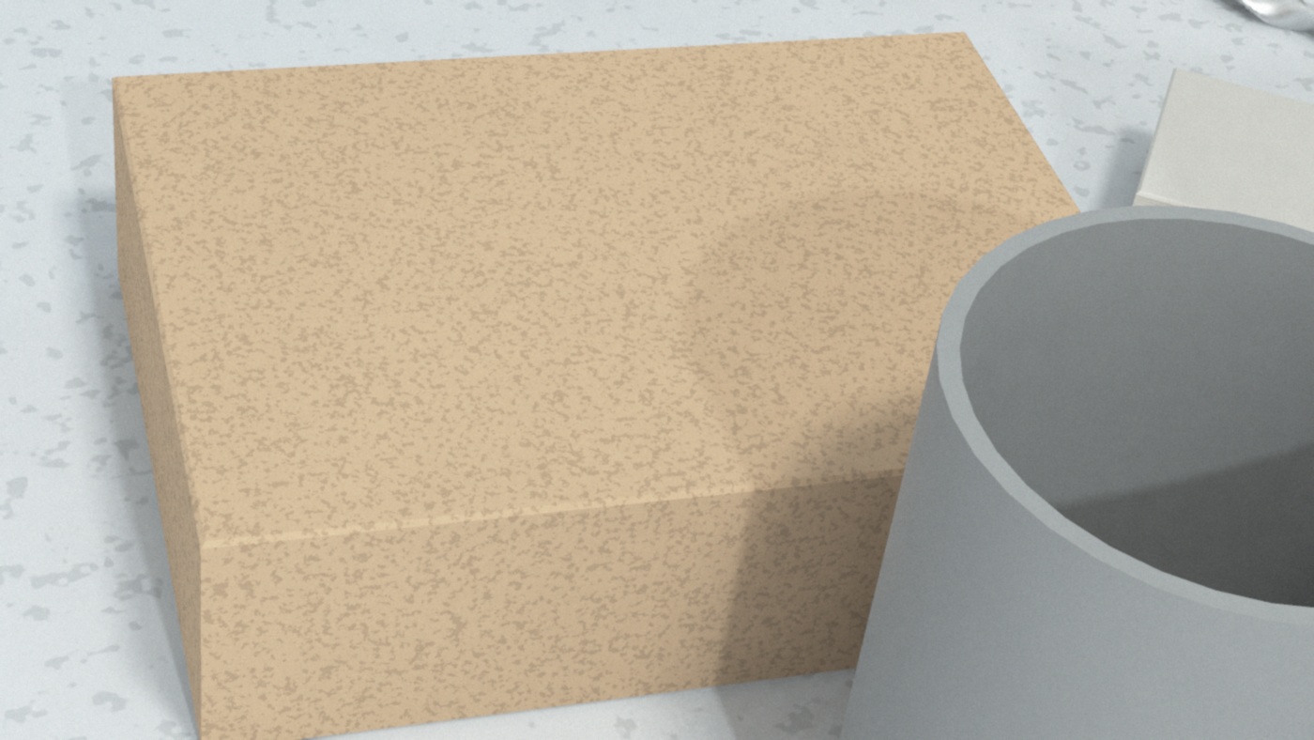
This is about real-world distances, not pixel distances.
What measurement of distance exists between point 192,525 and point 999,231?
15.6cm

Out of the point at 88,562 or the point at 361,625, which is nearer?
the point at 361,625

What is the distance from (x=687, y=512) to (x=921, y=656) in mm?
65

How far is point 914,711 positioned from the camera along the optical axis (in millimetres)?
332

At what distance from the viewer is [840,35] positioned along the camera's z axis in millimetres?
572

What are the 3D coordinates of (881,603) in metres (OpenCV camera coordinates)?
(0.031, 0.032, 0.343)

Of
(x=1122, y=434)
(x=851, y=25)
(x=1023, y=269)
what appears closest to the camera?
(x=1023, y=269)

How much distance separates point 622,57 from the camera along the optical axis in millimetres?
470

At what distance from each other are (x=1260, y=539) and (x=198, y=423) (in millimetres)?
163

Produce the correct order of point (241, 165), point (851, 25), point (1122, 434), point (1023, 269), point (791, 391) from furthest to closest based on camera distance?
point (851, 25), point (241, 165), point (791, 391), point (1122, 434), point (1023, 269)

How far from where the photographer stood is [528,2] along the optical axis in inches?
22.35

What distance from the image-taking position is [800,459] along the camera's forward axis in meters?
0.39

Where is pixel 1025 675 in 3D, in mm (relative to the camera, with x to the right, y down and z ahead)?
(46, 38, 310)

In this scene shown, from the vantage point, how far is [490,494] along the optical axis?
375 mm

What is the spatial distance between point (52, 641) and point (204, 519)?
0.06 m

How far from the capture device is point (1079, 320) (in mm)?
356

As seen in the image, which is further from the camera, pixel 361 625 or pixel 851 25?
pixel 851 25

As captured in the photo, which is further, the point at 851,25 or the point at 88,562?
the point at 851,25

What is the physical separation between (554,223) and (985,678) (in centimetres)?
14.3

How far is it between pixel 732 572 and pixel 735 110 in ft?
0.34

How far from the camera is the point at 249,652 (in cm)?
37.7

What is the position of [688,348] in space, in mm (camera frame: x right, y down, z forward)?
(5, -3, 406)

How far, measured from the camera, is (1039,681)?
0.31 m
